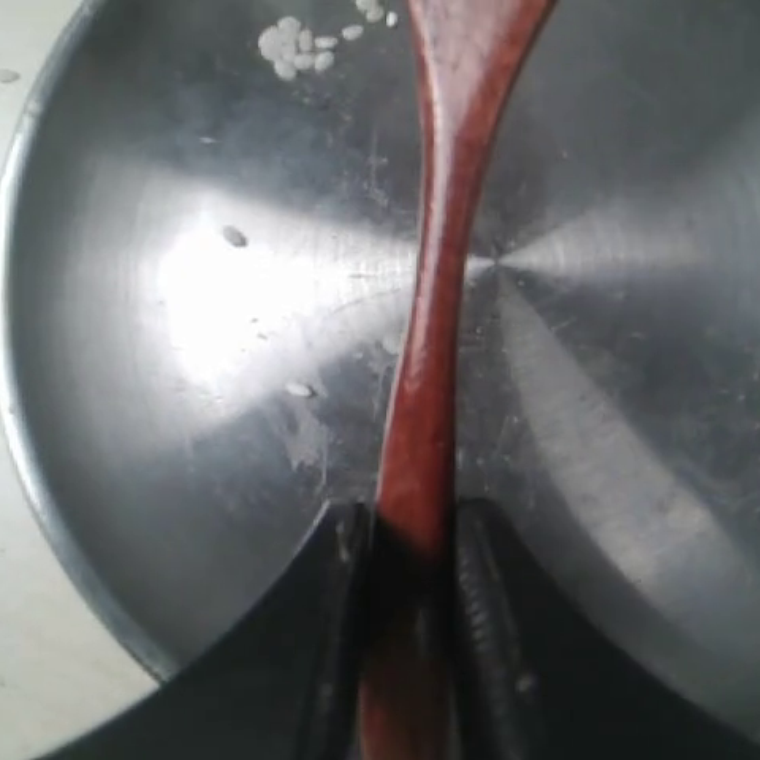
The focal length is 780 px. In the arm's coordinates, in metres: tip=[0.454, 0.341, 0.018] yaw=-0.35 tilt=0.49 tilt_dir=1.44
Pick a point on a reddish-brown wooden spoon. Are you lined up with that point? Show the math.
Reddish-brown wooden spoon: pixel (472, 43)
Spot straight below the gripper: (415, 554)
Error right in the picture ≈ 0.008 m
Error up in the picture ≈ 0.070 m
Picture right, in the arm's axes = (cos(yaw), sin(yaw)) = (cos(-0.35), sin(-0.35)) = (0.939, -0.343)
Picture up, in the arm's axes = (-sin(yaw), cos(yaw)) = (0.343, 0.939)
Move = error right × picture right + error up × picture up = 0.008 × (0.939, -0.343) + 0.070 × (0.343, 0.939) = (0.032, 0.063) m
Target = tip + move = (0.454, 0.341) + (0.032, 0.063) = (0.486, 0.404) m
Distance to move = √(0.032² + 0.063²) = 0.071 m
Lined up (within 0.02 m)? 0.071 ≥ 0.02, so no
